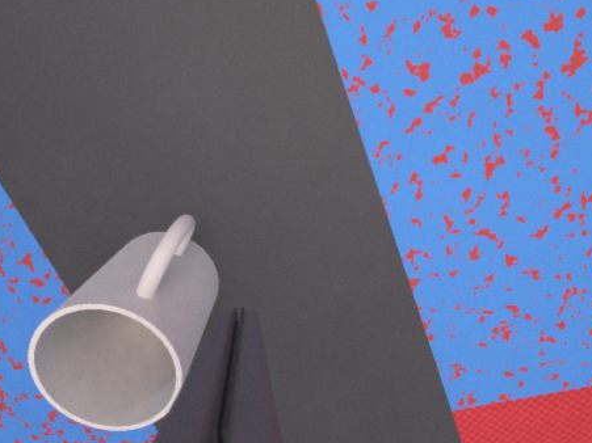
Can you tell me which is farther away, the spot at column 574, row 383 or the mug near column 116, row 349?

The spot at column 574, row 383

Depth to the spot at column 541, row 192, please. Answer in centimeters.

About 28.0 centimeters

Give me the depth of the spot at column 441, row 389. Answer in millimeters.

About 335 millimeters

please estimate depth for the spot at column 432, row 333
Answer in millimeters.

About 318 millimeters

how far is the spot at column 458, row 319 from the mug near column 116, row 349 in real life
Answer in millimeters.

About 255 millimeters

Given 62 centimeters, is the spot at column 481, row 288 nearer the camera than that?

Yep

